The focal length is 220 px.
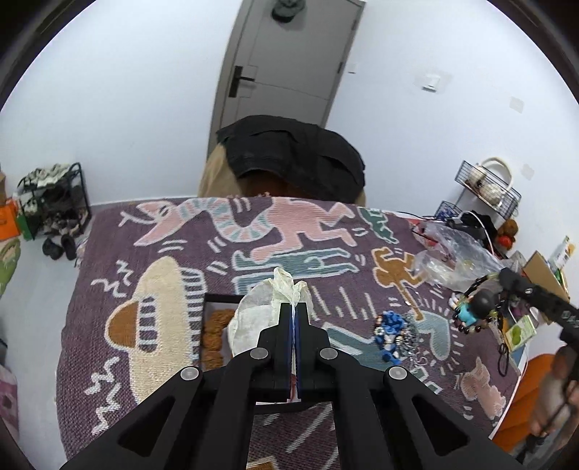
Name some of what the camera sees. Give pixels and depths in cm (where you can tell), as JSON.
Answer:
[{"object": "brown wooden bead bracelet", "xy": [213, 325]}, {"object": "black box", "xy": [213, 297], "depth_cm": 21.7}, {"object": "cream cloth pouch", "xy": [260, 311], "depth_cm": 13.4}, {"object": "patterned purple tablecloth", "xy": [152, 253], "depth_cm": 29.9}]

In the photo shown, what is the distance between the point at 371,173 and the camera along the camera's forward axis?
1239mm

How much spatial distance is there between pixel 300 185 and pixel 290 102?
1.161 metres

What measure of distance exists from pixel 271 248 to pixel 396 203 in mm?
981

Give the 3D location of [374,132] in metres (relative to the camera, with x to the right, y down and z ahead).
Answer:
(0.513, -0.732, 1.161)

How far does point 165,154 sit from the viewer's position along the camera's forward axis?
1.285m

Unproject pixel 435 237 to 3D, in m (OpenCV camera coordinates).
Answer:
(0.350, -0.034, 0.459)

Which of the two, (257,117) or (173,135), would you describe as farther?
(173,135)

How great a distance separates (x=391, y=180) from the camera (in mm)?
1112

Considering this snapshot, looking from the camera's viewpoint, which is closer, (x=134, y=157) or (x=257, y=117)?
(x=257, y=117)

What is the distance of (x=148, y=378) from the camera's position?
0.560 ft

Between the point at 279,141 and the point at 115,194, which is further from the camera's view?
the point at 115,194

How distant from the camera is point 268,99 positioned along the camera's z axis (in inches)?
51.12

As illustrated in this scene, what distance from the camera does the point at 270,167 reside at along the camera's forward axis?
0.553 m

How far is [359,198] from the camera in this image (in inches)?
27.01

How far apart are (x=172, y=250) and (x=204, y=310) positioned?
0.533 feet

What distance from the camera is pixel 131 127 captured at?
1.033 meters

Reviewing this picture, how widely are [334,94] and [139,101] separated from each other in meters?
1.429
